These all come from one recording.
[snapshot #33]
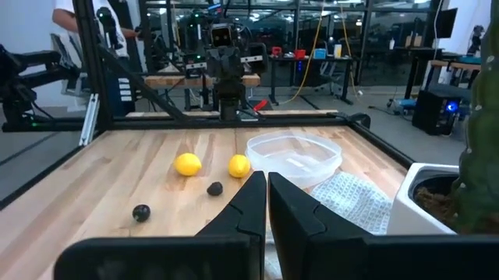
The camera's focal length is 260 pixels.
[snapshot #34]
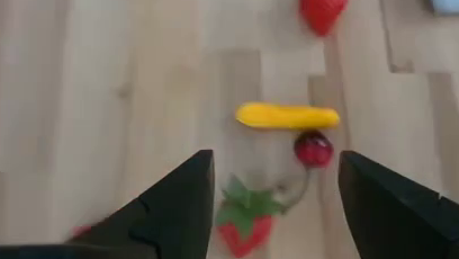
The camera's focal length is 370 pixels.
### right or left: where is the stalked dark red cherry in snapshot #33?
left

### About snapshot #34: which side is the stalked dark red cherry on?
right

